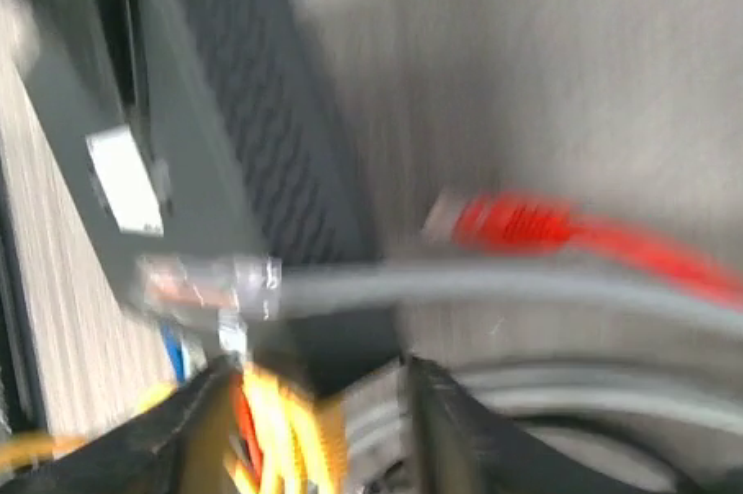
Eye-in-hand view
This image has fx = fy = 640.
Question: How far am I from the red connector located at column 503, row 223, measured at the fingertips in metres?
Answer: roughly 0.085 meters

